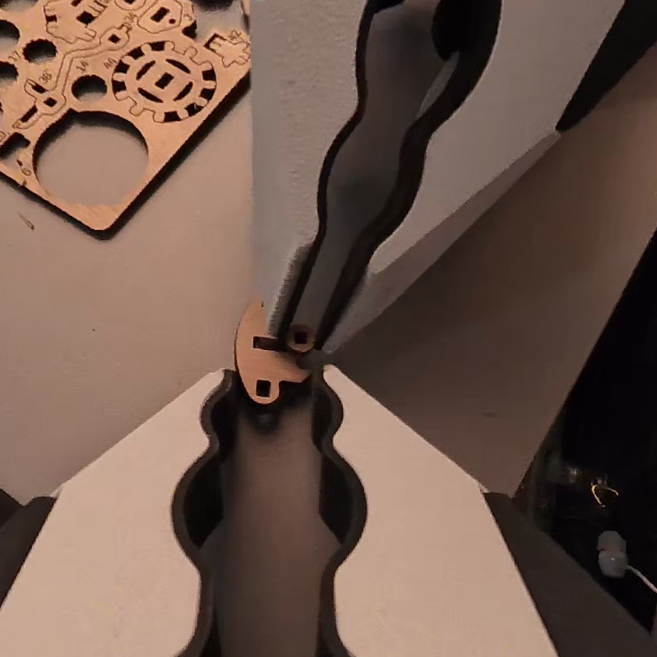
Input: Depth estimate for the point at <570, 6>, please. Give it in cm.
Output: 12.8 centimeters
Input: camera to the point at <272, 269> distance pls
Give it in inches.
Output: 5.5 inches
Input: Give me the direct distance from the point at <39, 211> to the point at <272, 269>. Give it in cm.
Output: 7.5 centimeters
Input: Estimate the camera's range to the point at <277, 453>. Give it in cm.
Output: 14.9 centimeters
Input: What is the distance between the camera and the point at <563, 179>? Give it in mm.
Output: 200 millimeters
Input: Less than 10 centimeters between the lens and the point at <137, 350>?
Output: No
